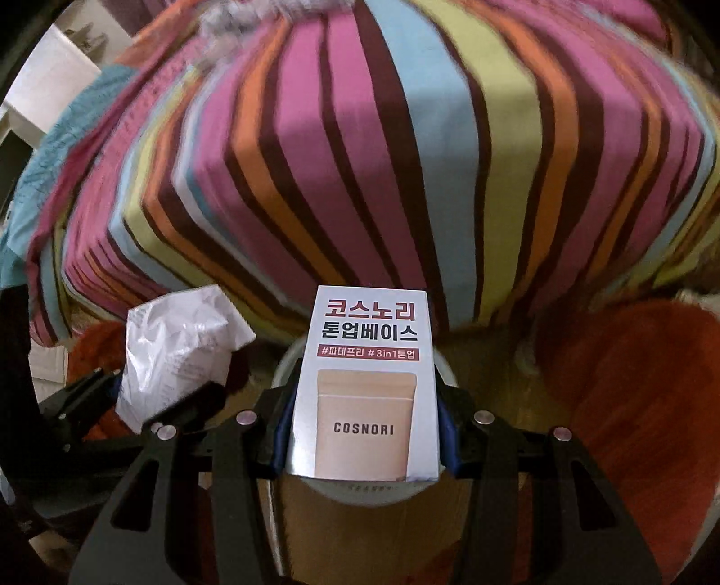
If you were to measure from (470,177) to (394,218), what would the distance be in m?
0.05

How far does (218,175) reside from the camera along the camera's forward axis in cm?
13.3

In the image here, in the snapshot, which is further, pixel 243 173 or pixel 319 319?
pixel 243 173

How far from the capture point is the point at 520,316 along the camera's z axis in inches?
12.62

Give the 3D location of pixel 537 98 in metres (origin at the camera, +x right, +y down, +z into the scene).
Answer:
(0.082, -0.093, 0.087)

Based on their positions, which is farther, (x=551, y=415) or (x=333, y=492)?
(x=551, y=415)

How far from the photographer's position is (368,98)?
0.346ft

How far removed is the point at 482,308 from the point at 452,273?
0.302ft

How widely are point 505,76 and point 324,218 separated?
129 millimetres

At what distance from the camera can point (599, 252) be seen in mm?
173

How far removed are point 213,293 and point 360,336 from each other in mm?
85

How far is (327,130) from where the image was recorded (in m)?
0.11

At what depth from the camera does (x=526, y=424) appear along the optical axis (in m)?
0.43

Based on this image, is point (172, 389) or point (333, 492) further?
point (333, 492)

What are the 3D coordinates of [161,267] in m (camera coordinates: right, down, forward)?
(-0.186, -0.025, 0.202)

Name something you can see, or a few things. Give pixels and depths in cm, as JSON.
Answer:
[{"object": "Cosnori box", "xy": [366, 387], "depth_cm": 8.7}]

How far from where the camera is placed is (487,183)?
129 millimetres

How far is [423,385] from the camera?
8.7 centimetres
